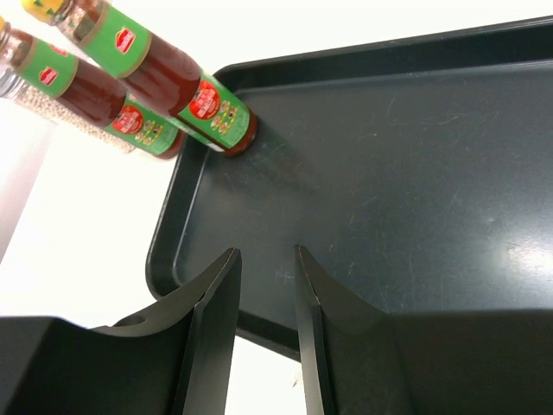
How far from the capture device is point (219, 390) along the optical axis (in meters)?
0.09

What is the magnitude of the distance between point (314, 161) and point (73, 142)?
42.8cm

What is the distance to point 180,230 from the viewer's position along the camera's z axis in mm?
343

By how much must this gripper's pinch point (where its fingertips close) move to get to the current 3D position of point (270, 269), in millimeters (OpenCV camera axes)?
(-1, 29, 133)

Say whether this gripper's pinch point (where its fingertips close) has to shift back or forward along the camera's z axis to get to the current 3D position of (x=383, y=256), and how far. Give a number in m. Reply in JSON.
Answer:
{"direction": "forward", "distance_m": 0.088}

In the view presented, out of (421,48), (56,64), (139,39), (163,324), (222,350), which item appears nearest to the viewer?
(163,324)

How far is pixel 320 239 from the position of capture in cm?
26.6

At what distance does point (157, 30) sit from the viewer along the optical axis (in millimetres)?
488

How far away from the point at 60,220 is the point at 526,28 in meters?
0.56

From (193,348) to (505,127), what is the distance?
24.0cm

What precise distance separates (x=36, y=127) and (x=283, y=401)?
2.092ft

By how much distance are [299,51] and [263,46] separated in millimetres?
50

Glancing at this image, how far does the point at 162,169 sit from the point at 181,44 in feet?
0.58

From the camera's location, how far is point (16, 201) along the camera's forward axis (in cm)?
60.1

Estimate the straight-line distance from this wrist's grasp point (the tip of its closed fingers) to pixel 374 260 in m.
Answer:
0.12

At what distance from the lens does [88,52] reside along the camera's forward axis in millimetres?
216

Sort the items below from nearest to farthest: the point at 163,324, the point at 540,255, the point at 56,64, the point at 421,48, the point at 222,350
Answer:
the point at 163,324 → the point at 222,350 → the point at 540,255 → the point at 421,48 → the point at 56,64

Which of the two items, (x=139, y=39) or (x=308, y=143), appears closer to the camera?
(x=139, y=39)

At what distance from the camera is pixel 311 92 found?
31.0 cm

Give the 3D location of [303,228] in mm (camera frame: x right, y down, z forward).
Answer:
(21, 15, 276)

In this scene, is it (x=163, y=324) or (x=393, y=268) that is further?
(x=393, y=268)

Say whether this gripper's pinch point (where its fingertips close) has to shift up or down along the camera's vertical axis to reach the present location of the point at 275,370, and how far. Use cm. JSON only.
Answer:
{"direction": "down", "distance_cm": 10.2}

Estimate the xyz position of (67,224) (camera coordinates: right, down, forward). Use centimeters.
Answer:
(-29.2, 1.9, 46.8)

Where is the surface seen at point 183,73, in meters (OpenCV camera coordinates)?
(-0.070, -0.102, 0.252)

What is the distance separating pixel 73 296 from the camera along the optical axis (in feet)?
1.36

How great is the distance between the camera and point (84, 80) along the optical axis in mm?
289

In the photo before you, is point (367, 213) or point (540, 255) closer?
point (540, 255)
